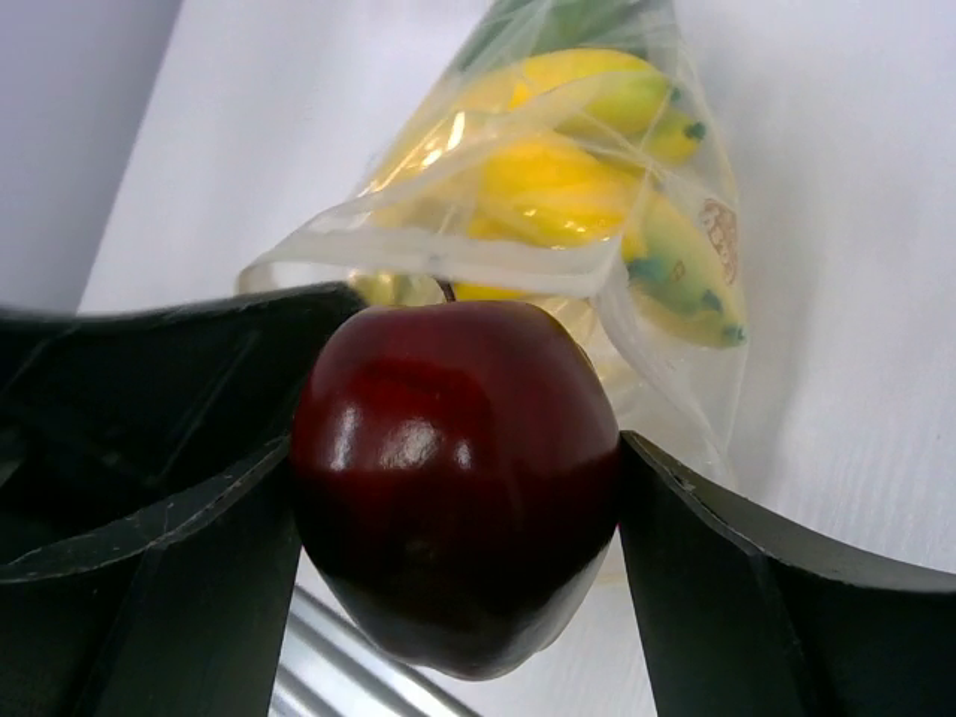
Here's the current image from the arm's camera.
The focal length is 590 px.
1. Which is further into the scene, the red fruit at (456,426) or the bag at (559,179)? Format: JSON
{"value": "bag"}
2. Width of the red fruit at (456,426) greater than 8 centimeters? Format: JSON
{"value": false}
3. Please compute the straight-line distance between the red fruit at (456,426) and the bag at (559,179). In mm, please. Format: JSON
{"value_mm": 93}
